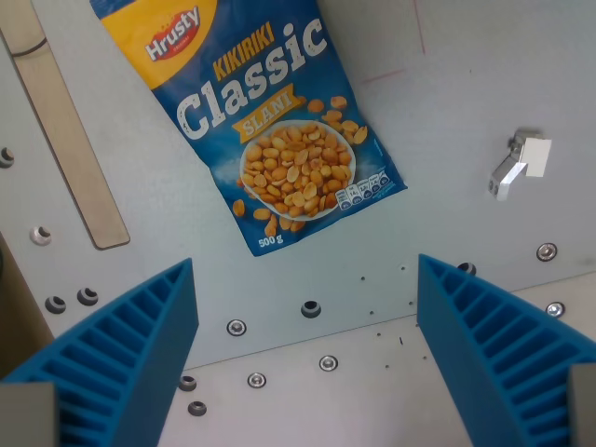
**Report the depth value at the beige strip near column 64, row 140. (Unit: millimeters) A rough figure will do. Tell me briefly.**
Its depth is about 448 millimetres.

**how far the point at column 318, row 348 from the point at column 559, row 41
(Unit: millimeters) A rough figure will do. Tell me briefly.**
Around 323 millimetres.

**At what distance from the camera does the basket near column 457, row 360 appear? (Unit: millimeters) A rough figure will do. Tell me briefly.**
I can't spot any basket.

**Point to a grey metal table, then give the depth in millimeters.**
column 446, row 186, 469 millimetres

